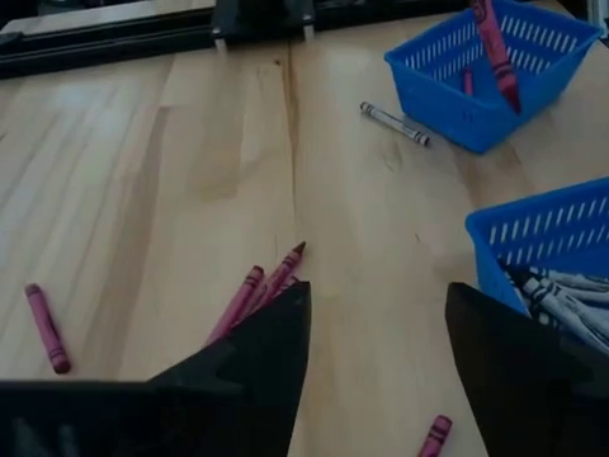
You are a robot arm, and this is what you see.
> If a laser pointer's dot moved from the grey crayon seen at (372, 112) to the magenta crayon seen at (36, 298) on a screen displaying this picture, would it travel right or left?
Left.
> Suppose a cable pulls the dark red crayon seen at (442, 424) and the grey crayon seen at (372, 112) toward the lens at the same speed. Does the grey crayon seen at (372, 112) arrive first?
No.
> From which side of the photo should a sideways-moving cover start so that the magenta crayon seen at (36, 298) stays visible longer than the grey crayon seen at (372, 112), right or left?
Right.
> Which side of the frame, right or left, is free of the dark red crayon seen at (442, 424)?
Left.
